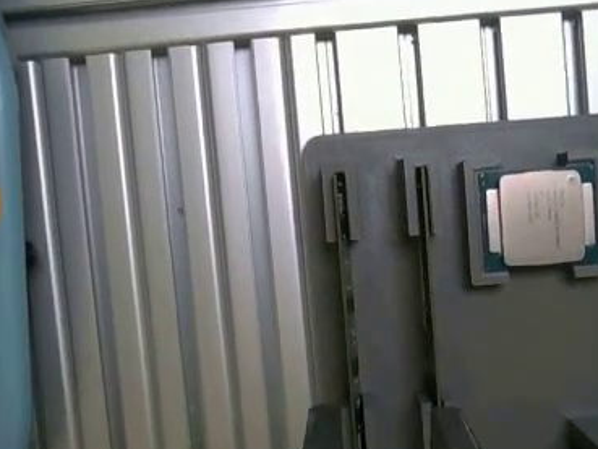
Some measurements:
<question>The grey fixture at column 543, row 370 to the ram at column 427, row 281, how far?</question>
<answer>The grey fixture at column 543, row 370 and the ram at column 427, row 281 are 7.4 cm apart.</answer>
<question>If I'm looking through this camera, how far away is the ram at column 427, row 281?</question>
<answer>Measured from the camera, the ram at column 427, row 281 is 29.2 cm away.</answer>
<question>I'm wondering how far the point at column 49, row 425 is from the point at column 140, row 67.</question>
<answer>A straight line from the point at column 140, row 67 to the point at column 49, row 425 would be 18.5 cm long.</answer>
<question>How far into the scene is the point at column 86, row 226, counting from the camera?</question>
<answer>The point at column 86, row 226 sits 32.4 cm from the camera.</answer>
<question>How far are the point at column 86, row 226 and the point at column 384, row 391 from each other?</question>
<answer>The segment joining the point at column 86, row 226 and the point at column 384, row 391 has a length of 16.8 cm.</answer>
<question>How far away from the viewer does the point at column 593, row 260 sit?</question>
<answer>From where the picture was taken, the point at column 593, row 260 is about 28.6 cm away.</answer>
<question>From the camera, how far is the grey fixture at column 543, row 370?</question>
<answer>The camera sees the grey fixture at column 543, row 370 at a depth of 29.9 cm.</answer>
